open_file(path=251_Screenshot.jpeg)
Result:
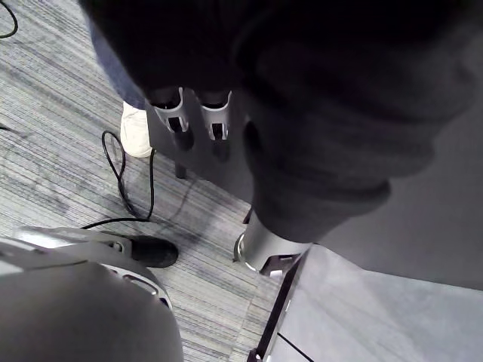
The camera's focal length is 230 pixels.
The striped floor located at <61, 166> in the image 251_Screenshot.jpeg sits 532 mm from the camera.
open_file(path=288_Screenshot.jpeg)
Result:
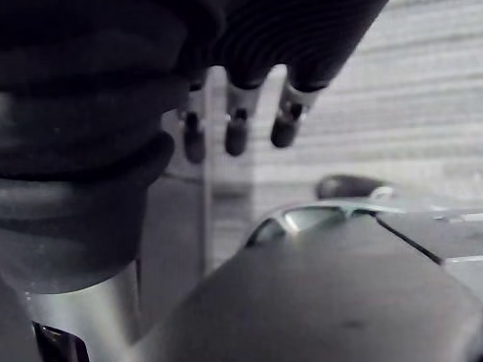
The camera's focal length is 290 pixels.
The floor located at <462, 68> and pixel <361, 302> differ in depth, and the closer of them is pixel <361, 302>.
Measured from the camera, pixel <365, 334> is 65 mm away.
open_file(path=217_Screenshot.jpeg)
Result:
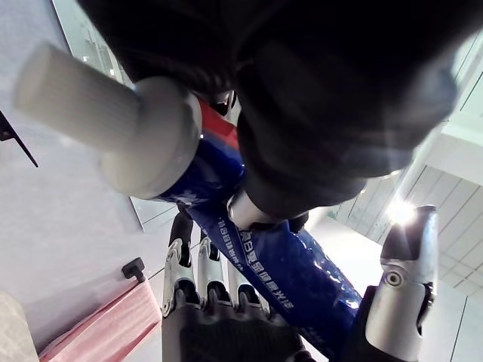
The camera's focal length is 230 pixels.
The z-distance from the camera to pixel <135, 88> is 76 mm.
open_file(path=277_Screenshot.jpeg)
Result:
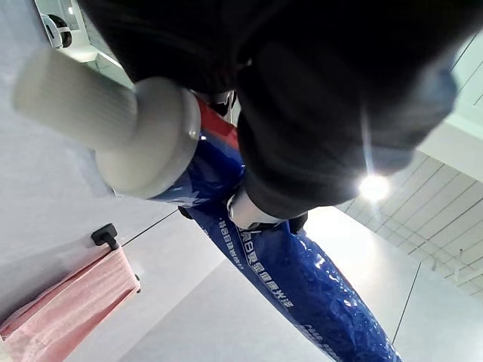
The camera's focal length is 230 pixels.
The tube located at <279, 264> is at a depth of 106 mm.
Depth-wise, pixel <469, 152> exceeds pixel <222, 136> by 1235 mm.
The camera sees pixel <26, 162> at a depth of 376 mm.
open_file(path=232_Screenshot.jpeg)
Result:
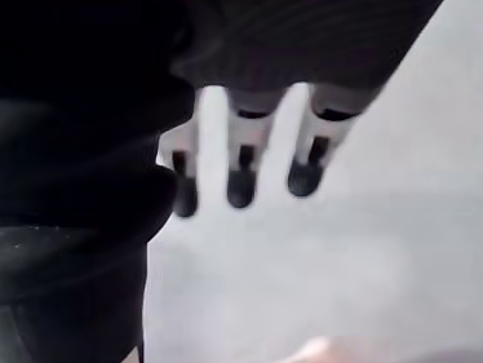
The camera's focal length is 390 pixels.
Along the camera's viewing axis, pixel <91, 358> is 63 mm out.
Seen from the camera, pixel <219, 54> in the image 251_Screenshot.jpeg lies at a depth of 65 mm.
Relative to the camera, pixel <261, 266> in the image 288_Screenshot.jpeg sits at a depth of 115 mm.
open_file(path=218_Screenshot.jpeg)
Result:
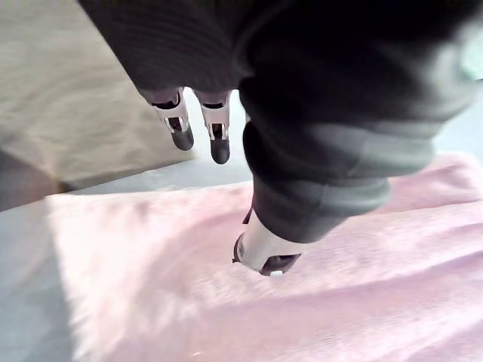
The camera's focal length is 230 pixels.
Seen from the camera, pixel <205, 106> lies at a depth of 143 mm.
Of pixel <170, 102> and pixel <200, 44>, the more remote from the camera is pixel <170, 102>.
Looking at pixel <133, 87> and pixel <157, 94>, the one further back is pixel <133, 87>.
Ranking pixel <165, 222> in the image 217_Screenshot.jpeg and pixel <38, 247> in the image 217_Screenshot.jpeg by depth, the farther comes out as pixel <165, 222> in the image 217_Screenshot.jpeg.
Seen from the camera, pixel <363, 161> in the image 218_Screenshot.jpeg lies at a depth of 57 mm.
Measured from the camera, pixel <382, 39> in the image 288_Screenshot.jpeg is 524 mm away.
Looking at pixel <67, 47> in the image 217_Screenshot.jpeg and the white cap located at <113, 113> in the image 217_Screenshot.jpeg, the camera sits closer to the white cap located at <113, 113> in the image 217_Screenshot.jpeg.
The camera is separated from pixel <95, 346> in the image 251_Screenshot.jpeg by 120 mm.
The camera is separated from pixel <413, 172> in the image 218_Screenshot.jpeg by 65 mm.
